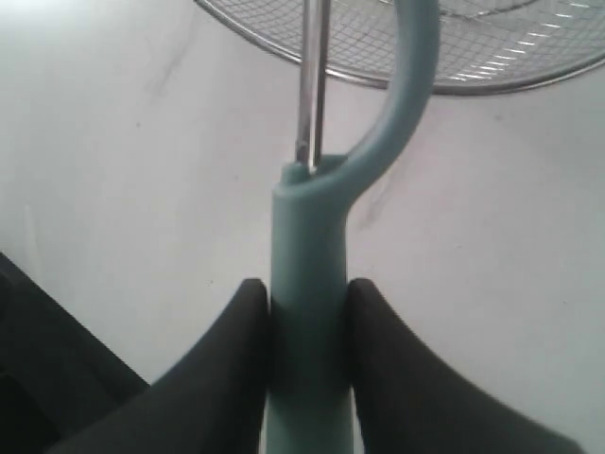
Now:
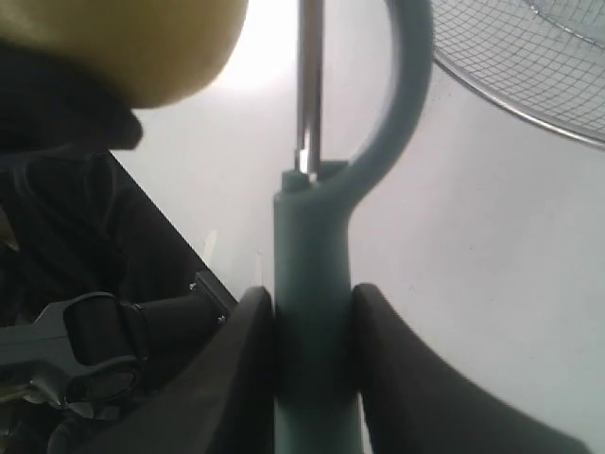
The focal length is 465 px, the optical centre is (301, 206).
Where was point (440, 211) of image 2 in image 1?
[214, 151]
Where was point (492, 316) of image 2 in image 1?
[264, 246]
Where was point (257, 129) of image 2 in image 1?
[17, 68]
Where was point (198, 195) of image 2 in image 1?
out of view
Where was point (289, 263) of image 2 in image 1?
moved
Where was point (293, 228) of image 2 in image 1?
moved
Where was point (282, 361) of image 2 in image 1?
on the gripper
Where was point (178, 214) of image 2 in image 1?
out of view
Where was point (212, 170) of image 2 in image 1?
out of view
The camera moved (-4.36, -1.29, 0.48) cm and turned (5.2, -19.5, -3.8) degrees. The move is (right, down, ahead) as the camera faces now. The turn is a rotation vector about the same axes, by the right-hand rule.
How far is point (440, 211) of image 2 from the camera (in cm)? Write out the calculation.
Same point in image 1: (214, 151)
Lens distortion: small
With the camera's turn undone = (214, 151) rotated by (-5.2, 19.5, 3.8) degrees = (376, 194)
Disparity in x = 376 − 440 = -64 px
Pixels from centre = 376 − 301 = 75 px
Depth = (focal length × move right − pixels from centre × move ahead) ÷ disparity = (465 × (-4.36) − 75 × 0.48) ÷ (-64) = (-2027.4 − 36) ÷ (-64) = -2063.4 ÷ (-64) = 32.2 cm
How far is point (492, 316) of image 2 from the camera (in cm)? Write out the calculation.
Same point in image 1: (264, 246)
Lens distortion: small
With the camera's turn undone = (264, 246) rotated by (-5.2, 19.5, 3.8) degrees = (421, 294)
Disparity in x = 421 − 492 = -71 px
Pixels from centre = 421 − 301 = 120 px
Depth = (focal length × move right − pixels from centre × move ahead) ÷ disparity = (465 × (-4.36) − 120 × 0.48) ÷ (-71) = (-2027.4 − 57.6) ÷ (-71) = -2085 ÷ (-71) = 29.4 cm
